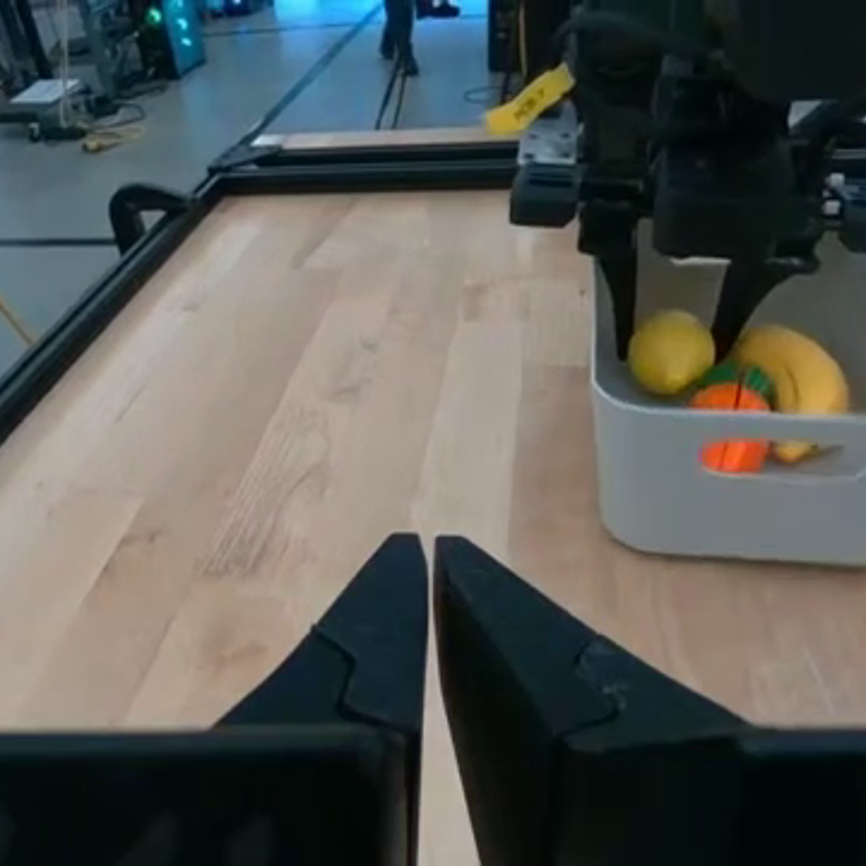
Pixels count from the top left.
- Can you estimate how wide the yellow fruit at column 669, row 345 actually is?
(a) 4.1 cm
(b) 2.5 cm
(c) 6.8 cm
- (a) 4.1 cm
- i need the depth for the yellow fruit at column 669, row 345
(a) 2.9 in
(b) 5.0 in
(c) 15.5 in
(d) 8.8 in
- (c) 15.5 in
